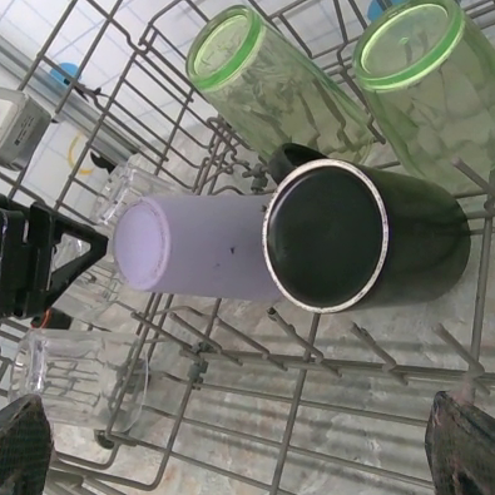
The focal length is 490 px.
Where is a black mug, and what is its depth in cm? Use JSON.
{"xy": [360, 241], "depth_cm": 23.7}
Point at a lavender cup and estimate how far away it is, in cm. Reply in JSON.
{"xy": [191, 252], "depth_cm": 30.5}
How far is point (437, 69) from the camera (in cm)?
25.1
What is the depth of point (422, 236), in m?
0.250
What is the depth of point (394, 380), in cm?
31.5
